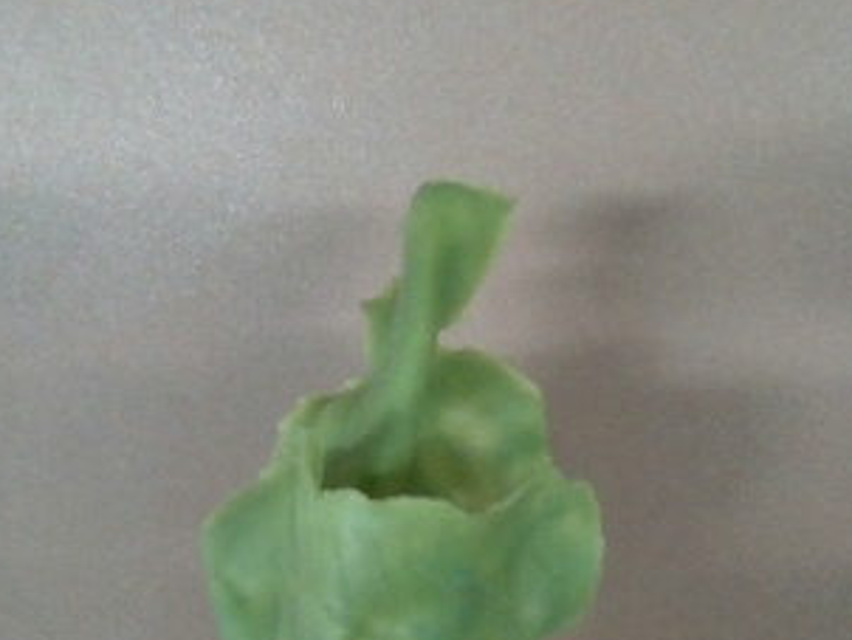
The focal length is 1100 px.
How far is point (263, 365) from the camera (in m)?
0.234
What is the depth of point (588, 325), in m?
0.221
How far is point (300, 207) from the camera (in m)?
0.225
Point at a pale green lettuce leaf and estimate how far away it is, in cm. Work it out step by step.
Location: (402, 599)
Edges: (278, 440), (565, 625)
Size in pixels = √((565 - 278)² + (625 - 440)²) = 341 px
True size ≈ 4.1 cm
Depth = focal length × true size / size in pixels = 1100 × 4.1 / 341 = 13.2 cm
